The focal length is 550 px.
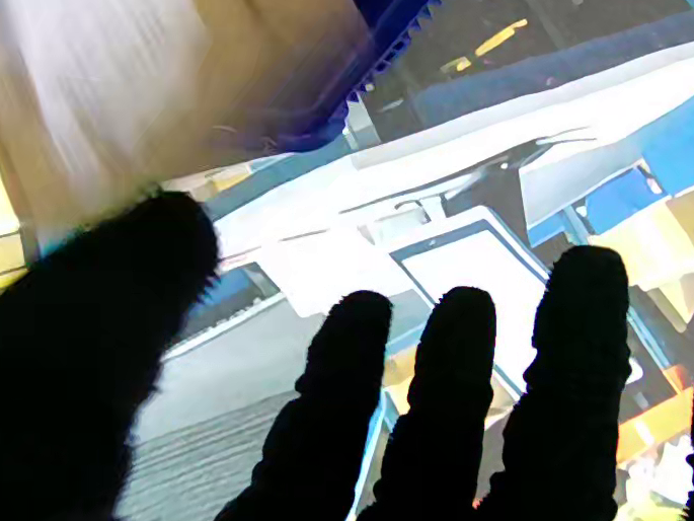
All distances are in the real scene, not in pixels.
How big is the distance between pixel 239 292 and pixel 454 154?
171mm

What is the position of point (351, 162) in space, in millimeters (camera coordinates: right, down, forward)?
(4, -62, 361)

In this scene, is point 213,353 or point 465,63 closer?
point 213,353

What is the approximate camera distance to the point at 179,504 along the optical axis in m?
0.263

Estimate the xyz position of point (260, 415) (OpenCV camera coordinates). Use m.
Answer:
(-0.043, 0.080, 0.286)

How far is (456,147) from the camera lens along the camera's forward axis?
0.377 m

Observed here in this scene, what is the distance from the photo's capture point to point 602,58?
405 millimetres

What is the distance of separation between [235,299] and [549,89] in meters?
0.267

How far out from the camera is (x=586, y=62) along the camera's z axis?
0.404 m

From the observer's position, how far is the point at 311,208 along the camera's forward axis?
13.63 inches

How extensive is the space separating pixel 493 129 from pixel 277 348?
0.214m

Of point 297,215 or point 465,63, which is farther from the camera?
point 465,63

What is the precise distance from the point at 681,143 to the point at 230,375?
35.3 cm

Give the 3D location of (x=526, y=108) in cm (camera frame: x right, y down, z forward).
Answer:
(12.8, -10.8, 39.0)

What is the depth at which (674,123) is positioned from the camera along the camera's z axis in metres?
0.397

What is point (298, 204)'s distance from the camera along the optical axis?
1.129ft

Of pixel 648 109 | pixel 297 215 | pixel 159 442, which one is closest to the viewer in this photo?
pixel 159 442

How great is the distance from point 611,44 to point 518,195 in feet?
0.495

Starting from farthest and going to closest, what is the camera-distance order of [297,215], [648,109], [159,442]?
1. [648,109]
2. [297,215]
3. [159,442]

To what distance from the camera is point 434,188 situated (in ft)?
1.204

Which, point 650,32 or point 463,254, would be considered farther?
point 650,32

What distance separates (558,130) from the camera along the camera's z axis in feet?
1.278
